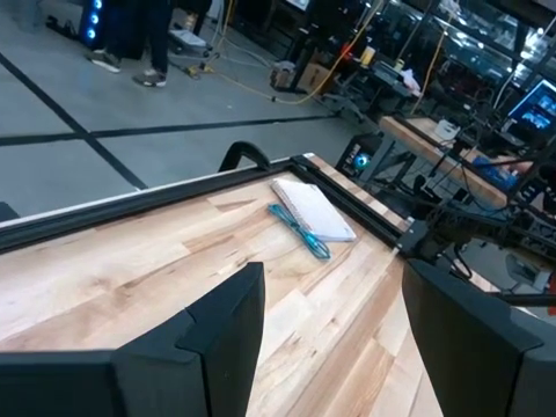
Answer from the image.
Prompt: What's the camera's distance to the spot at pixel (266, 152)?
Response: Its depth is about 312 cm.

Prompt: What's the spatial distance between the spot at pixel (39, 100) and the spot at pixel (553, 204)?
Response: I get 300 cm.

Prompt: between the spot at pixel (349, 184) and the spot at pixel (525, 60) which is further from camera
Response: The spot at pixel (525, 60) is the farther one.

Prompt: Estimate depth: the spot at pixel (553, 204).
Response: About 200 cm.

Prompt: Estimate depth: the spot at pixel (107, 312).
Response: 41 cm.

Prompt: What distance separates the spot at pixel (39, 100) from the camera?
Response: Its depth is about 225 cm.

